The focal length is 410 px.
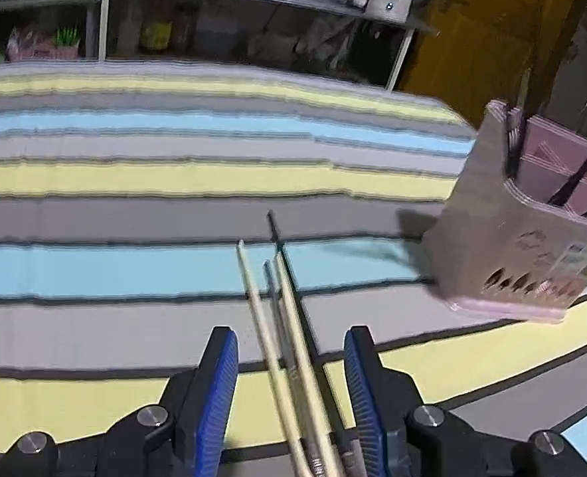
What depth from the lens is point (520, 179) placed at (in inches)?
10.67

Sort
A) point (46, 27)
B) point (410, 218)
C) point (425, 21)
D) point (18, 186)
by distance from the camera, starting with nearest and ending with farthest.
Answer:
point (18, 186) < point (410, 218) < point (46, 27) < point (425, 21)

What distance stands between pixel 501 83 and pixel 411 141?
1.516m

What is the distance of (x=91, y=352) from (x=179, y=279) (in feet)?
0.257

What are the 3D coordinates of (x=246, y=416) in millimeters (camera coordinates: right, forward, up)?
(-25, 205, -96)

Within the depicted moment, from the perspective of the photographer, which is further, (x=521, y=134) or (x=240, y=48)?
(x=240, y=48)

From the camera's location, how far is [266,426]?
20.4 centimetres

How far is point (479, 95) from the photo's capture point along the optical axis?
1.654 metres

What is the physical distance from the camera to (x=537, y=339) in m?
0.294

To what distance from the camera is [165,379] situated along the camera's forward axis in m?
0.210

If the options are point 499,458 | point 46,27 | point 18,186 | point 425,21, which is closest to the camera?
point 499,458

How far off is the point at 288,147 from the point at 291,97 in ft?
0.447

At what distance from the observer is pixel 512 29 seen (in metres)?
1.429

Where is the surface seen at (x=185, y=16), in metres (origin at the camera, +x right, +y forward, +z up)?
(-0.392, 1.287, 0.801)

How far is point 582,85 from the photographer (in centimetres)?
292.7

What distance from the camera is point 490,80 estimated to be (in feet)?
5.272

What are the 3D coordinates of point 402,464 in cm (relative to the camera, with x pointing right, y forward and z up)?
(2.0, 6.5, -4.1)

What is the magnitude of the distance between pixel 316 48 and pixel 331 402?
1.512 meters

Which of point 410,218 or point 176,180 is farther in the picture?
point 410,218

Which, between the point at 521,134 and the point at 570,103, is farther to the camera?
the point at 570,103

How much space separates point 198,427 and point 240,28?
157.3 cm

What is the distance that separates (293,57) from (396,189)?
1267mm

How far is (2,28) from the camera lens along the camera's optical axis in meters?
0.895
